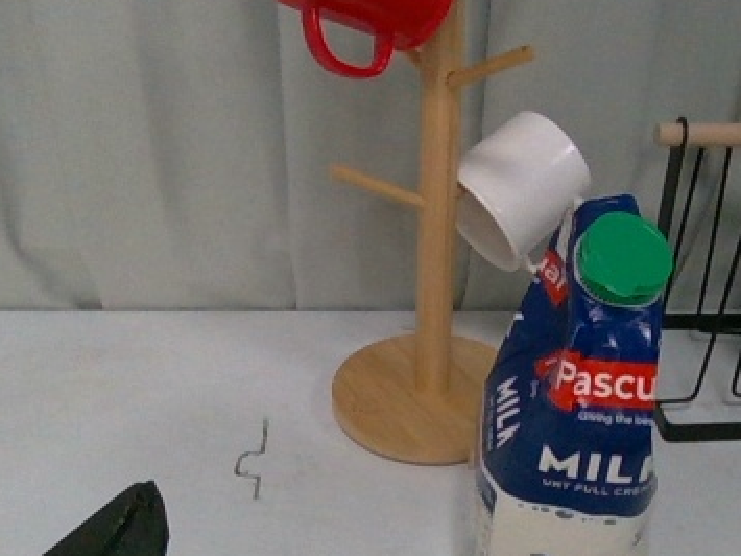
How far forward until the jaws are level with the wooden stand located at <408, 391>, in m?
0.354 meters
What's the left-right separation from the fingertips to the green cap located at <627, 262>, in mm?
right 60 millimeters
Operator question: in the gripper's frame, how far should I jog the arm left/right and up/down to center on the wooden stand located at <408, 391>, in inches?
left 0.5 inches, down 9.2 inches
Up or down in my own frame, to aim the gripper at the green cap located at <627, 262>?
down
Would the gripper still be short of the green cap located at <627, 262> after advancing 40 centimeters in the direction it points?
no
